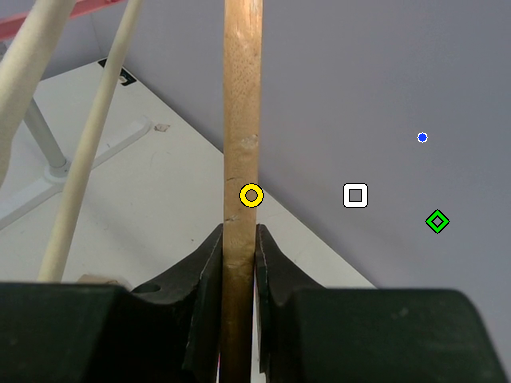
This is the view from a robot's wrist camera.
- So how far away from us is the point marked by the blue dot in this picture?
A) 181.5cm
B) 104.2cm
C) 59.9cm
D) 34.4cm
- D
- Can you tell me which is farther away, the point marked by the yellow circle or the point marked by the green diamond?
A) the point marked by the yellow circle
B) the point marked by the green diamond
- B
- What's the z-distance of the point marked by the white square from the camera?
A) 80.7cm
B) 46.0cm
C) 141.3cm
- B
